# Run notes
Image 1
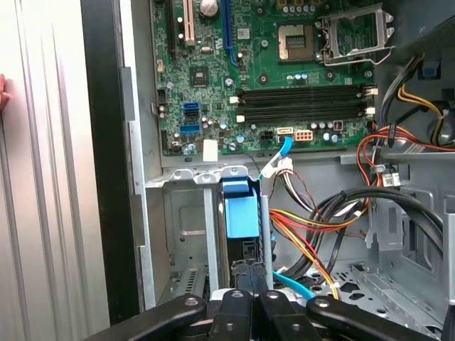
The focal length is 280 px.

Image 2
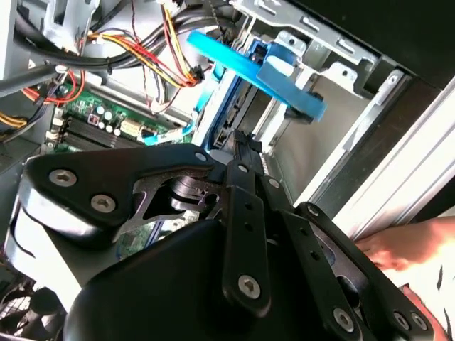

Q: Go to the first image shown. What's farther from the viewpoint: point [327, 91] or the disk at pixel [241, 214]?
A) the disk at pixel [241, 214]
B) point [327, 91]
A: B
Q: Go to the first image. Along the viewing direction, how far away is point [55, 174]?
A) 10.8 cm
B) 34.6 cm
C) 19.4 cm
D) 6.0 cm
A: B
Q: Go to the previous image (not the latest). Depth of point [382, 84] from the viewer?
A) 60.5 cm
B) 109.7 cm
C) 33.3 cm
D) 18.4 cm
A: C
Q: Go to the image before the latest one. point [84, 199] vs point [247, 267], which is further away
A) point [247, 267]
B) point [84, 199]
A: B
